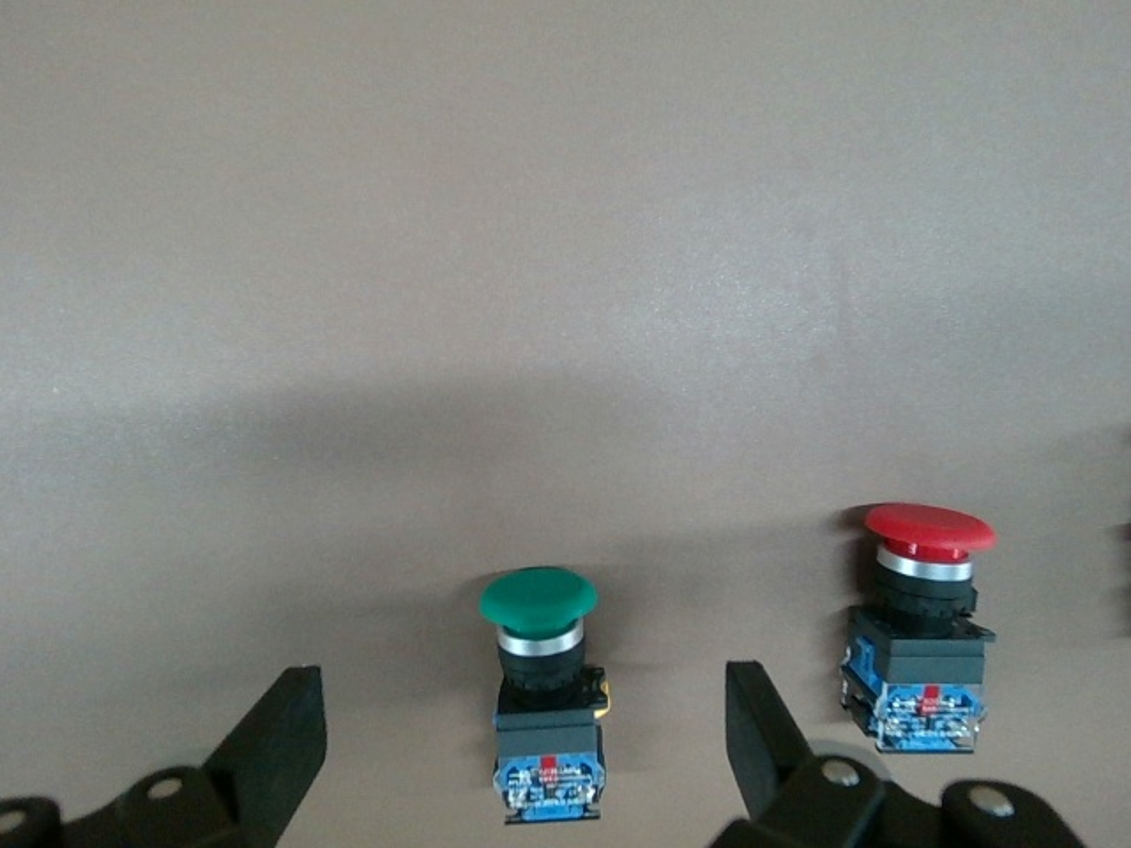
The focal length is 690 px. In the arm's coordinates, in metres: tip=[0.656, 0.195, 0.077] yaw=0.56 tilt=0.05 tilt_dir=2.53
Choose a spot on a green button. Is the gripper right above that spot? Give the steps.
Green button: pixel (541, 693)
Going straight down, the gripper lands at: (537, 599)
Gap right in the image ~ 0.001 m
Gap up in the image ~ -0.031 m
Image right, in the arm's axes = (cos(yaw), sin(yaw)) = (cos(0.56), sin(0.56)) = (0.847, 0.531)
Image up, in the arm's axes = (-sin(yaw), cos(yaw)) = (-0.531, 0.847)
Move = gap right * image right + gap up * image up = 0.001 * (0.847, 0.531) + (-0.031) * (-0.531, 0.847) = (0.017, -0.026) m
Target = tip + move = (0.656, 0.195) + (0.017, -0.026) = (0.673, 0.169) m
Distance to move = sqrt(0.017**2 + (-0.026)**2) = 0.031 m
Lined up (within 0.02 m)? 0.031 >= 0.02, so no
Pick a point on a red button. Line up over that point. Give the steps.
Red button: pixel (921, 622)
Going straight down, the gripper lands at: (537, 599)
Gap right in the image ~ 0.124 m
Gap up in the image ~ -0.009 m
Image right, in the arm's axes = (cos(yaw), sin(yaw)) = (cos(0.56), sin(0.56)) = (0.847, 0.531)
Image up, in the arm's axes = (-sin(yaw), cos(yaw)) = (-0.531, 0.847)
Move = gap right * image right + gap up * image up = 0.124 * (0.847, 0.531) + (-0.009) * (-0.531, 0.847) = (0.110, 0.058) m
Target = tip + move = (0.656, 0.195) + (0.110, 0.058) = (0.766, 0.253) m
Distance to move = sqrt(0.110**2 + 0.058**2) = 0.124 m
Lined up to begin with (within 0.02 m)? 0.124 >= 0.02, so no
